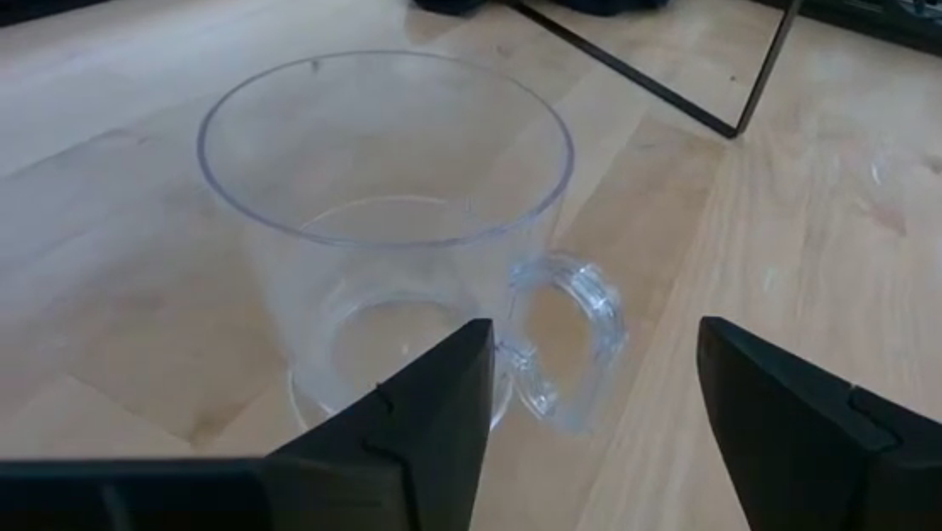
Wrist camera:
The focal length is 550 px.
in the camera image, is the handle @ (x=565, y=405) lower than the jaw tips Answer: yes
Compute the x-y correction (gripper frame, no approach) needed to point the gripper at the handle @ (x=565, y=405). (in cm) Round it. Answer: left: 1 centimeter and down: 4 centimeters
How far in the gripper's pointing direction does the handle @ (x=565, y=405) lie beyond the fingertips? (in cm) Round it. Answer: 4 centimeters
